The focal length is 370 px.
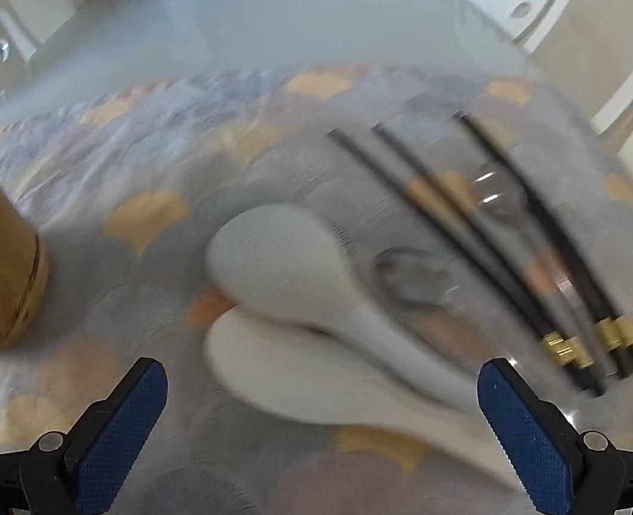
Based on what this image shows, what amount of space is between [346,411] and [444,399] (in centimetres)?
4.5

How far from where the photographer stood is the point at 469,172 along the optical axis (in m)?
0.244

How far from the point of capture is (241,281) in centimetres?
17.8

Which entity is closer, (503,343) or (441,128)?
(503,343)

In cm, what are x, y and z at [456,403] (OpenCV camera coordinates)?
(6.4, 6.7, 15.0)

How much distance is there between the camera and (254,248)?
7.47 inches

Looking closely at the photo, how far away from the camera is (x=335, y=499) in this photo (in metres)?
0.136

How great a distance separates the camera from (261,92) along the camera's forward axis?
0.287 m

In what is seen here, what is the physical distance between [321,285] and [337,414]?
0.062 metres

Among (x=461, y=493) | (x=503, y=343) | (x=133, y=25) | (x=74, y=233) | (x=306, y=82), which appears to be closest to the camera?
(x=461, y=493)

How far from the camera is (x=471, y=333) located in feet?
0.588

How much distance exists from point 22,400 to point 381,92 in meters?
0.346

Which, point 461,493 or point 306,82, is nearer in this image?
point 461,493

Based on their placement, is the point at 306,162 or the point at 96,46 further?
the point at 96,46

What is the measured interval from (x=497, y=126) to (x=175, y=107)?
0.905 feet

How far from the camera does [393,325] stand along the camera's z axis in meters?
0.172

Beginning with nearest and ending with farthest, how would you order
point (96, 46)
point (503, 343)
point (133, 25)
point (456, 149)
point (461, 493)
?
point (461, 493) → point (503, 343) → point (456, 149) → point (96, 46) → point (133, 25)

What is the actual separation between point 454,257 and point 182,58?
1.131ft

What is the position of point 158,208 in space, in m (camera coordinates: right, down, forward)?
(-0.102, -0.032, 0.220)

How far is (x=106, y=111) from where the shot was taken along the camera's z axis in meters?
0.280

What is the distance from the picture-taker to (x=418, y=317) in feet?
0.606

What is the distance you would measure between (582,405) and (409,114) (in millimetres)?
244

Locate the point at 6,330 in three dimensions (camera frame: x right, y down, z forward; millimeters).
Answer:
(-174, 41, 149)
